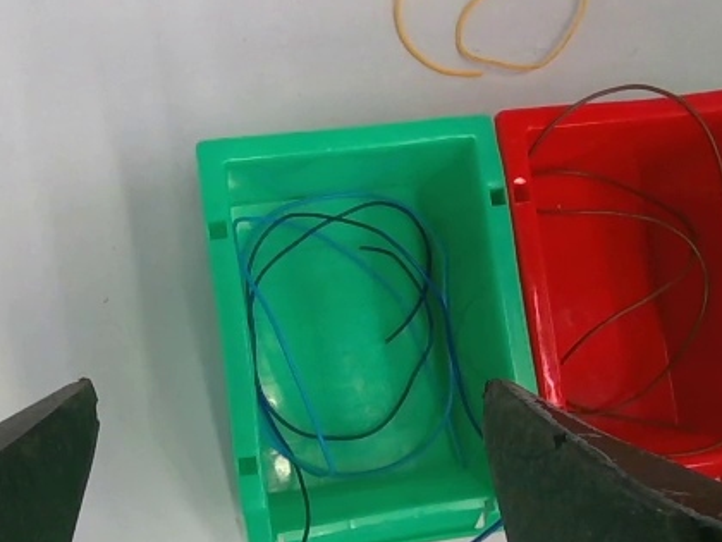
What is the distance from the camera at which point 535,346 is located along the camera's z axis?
0.27 meters

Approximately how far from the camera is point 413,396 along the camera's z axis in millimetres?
333

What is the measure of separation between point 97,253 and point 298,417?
125 millimetres

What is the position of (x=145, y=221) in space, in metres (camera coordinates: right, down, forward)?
(-0.105, -0.024, 0.321)

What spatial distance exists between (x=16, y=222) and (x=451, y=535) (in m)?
0.25

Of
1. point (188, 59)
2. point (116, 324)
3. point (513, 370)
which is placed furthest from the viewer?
point (188, 59)

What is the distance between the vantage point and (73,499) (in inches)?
4.95

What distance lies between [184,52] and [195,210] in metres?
0.08

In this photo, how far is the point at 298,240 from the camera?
0.33m

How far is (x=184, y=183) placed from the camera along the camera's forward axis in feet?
1.07

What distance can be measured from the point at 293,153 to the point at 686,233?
203 millimetres

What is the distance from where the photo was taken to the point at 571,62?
37.8 centimetres

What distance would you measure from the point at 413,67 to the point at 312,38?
0.06 m

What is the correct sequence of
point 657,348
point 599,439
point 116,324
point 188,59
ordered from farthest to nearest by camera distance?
point 657,348 → point 188,59 → point 116,324 → point 599,439

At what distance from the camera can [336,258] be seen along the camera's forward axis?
0.33 m

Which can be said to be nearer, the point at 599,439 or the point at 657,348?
the point at 599,439

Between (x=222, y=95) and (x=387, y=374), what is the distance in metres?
0.16

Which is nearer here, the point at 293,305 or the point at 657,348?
the point at 293,305

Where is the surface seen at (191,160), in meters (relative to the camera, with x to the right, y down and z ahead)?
(-0.084, -0.054, 0.330)

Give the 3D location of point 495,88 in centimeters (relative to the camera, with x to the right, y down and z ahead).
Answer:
(7.0, -9.5, 36.7)

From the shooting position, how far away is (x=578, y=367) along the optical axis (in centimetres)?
35.3

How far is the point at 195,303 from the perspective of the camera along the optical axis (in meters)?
0.32

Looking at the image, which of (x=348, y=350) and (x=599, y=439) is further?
(x=348, y=350)
